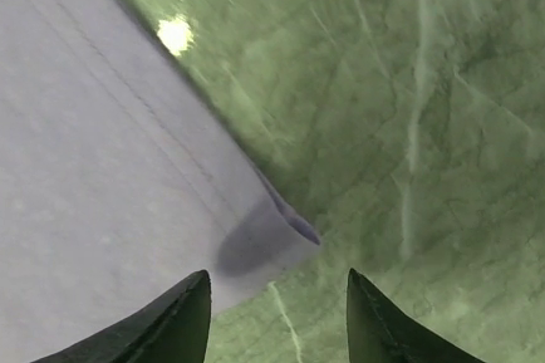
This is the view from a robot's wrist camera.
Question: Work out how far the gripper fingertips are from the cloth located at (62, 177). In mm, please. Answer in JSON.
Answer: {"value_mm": 74}

